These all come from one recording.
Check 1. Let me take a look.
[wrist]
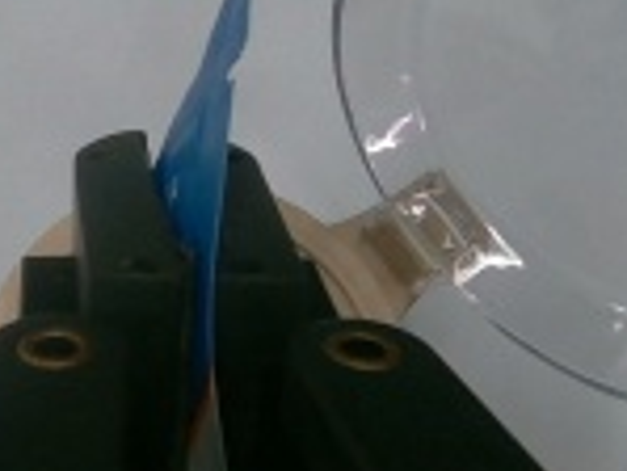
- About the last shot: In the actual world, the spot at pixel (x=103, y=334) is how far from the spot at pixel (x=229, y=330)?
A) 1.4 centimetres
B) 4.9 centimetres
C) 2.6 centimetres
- A
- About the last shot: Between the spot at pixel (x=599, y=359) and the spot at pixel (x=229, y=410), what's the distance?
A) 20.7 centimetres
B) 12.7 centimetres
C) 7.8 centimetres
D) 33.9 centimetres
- C
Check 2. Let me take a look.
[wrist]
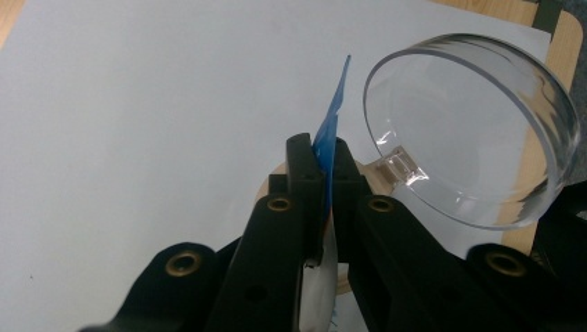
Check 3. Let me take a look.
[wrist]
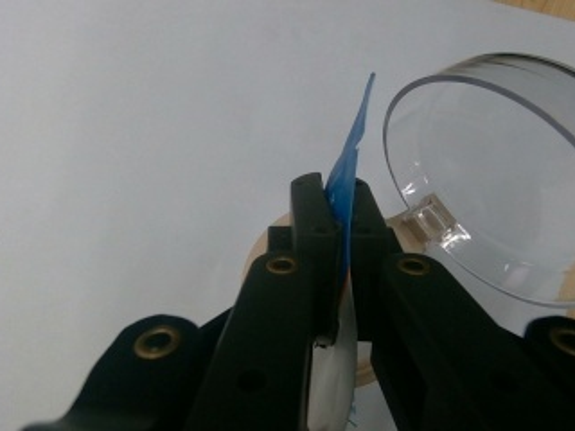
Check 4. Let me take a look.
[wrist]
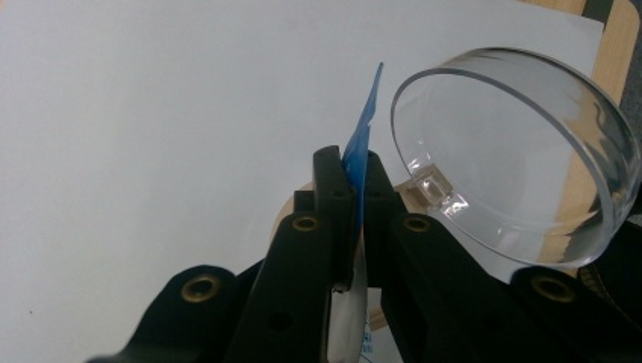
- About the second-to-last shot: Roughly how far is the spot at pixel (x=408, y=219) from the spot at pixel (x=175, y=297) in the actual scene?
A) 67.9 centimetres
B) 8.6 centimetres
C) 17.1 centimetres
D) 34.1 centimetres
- C
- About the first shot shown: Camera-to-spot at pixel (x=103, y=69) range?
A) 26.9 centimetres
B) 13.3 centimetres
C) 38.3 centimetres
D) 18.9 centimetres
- A
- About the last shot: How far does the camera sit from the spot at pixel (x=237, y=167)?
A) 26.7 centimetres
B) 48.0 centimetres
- A
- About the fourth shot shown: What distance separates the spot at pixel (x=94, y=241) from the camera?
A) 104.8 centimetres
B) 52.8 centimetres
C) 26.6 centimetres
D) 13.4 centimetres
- C
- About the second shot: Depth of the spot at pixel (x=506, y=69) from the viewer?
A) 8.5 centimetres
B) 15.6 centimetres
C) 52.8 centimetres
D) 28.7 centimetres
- A
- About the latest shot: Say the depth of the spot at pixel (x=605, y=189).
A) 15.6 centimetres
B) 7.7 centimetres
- B
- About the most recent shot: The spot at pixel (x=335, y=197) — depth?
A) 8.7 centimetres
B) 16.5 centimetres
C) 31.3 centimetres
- A
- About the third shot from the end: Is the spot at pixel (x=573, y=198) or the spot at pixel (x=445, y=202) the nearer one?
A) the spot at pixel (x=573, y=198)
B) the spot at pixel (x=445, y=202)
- B
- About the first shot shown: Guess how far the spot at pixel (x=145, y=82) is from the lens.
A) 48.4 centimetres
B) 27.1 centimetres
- B
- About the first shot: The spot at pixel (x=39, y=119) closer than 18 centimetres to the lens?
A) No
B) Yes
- A
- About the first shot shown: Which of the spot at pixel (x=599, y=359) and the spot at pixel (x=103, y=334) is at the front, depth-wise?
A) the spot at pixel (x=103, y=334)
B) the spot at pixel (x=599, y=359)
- A
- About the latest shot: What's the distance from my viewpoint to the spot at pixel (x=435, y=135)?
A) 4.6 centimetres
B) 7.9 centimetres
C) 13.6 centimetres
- C
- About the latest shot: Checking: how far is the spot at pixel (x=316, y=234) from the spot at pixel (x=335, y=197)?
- 1.4 centimetres.
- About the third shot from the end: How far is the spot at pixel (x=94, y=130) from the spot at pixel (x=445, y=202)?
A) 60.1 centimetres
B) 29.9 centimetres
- B
